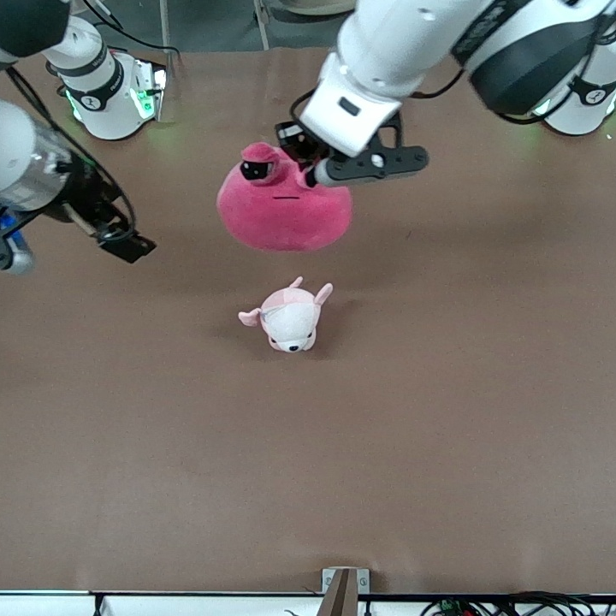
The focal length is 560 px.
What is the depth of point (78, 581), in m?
0.970
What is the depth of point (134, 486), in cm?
102.5
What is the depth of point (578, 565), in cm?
96.6
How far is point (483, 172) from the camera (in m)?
1.251
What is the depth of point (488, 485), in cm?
101.4
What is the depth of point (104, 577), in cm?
97.5
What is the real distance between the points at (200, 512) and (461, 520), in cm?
46.5
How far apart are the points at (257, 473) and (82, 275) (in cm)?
55.7
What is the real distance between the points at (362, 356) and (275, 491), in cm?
29.9
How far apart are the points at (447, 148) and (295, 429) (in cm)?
70.4
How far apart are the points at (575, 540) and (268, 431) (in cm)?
57.5
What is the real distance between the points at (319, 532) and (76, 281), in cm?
70.9
